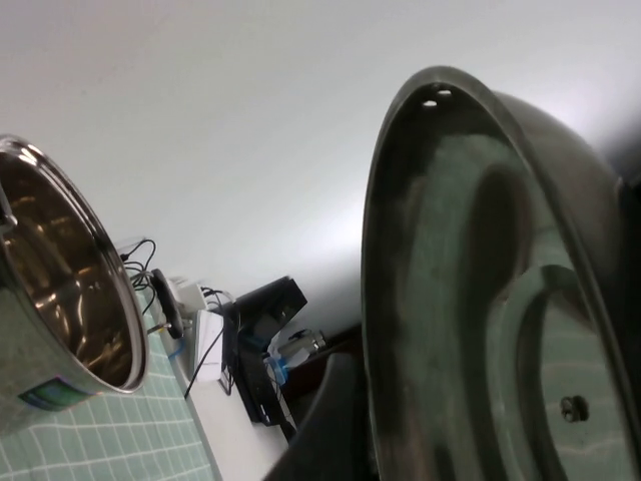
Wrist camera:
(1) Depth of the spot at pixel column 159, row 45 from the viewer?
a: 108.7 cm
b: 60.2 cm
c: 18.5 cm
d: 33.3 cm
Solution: b
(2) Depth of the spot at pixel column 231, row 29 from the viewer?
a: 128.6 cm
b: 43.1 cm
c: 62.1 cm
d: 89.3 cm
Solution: c
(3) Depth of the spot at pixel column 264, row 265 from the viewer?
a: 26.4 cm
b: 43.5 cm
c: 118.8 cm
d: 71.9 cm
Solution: c
